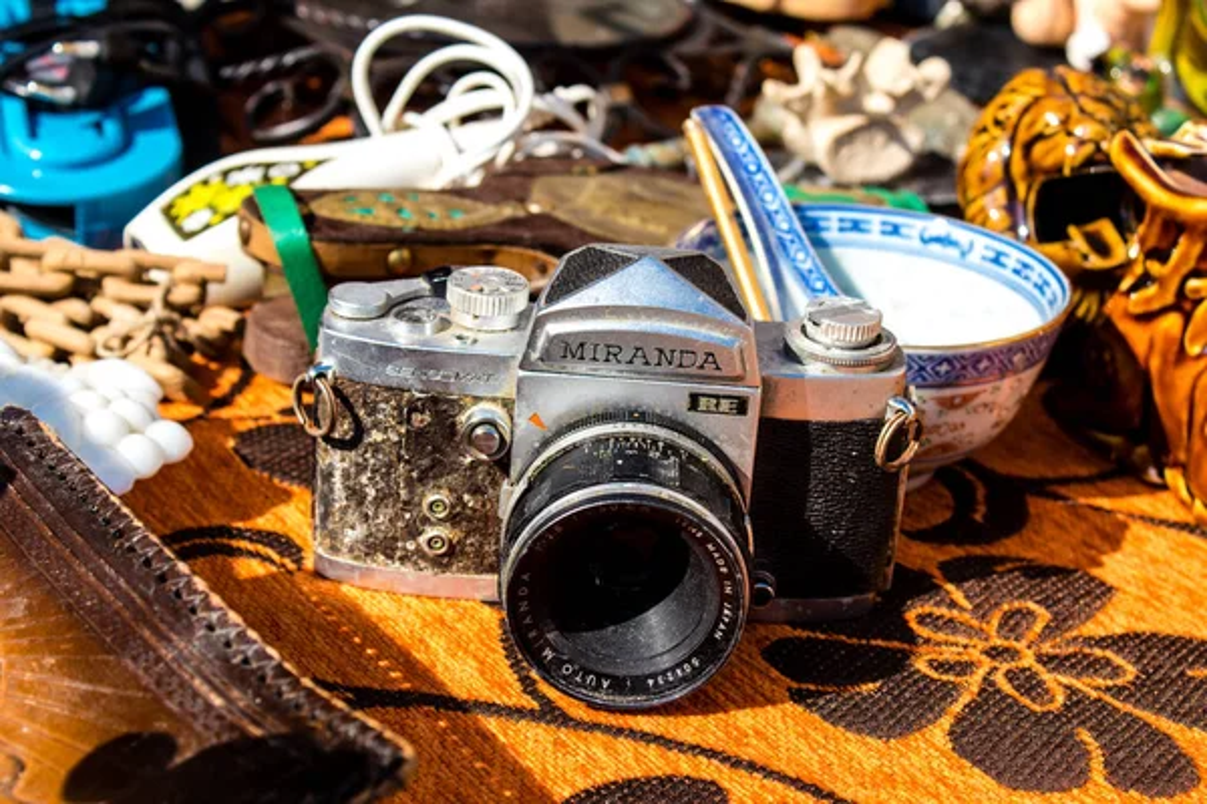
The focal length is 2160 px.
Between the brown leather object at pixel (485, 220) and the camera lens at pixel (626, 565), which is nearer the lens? The camera lens.
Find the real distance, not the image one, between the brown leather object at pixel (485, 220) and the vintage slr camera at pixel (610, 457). 16.6 centimetres.
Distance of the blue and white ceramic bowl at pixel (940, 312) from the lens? 62.9 centimetres.
